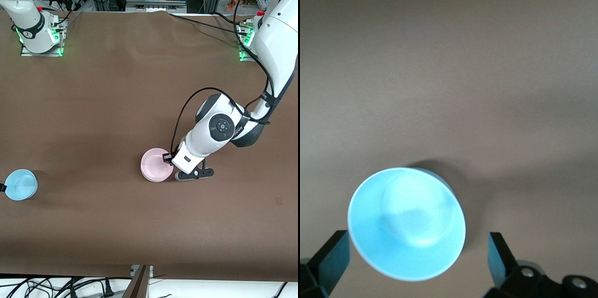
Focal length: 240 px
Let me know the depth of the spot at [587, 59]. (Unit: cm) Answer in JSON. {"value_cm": 22.7}
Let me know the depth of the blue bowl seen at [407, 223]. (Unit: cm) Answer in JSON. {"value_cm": 27.9}
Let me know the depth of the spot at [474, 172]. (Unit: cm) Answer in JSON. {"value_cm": 25.9}
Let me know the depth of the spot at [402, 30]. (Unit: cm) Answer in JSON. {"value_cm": 24.4}
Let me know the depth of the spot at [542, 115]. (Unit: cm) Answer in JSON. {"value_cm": 24.1}
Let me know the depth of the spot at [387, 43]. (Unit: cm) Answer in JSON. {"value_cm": 24.8}
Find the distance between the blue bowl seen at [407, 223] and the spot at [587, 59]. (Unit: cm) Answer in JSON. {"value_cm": 25.0}
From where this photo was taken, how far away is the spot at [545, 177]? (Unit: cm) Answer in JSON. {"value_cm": 25.0}
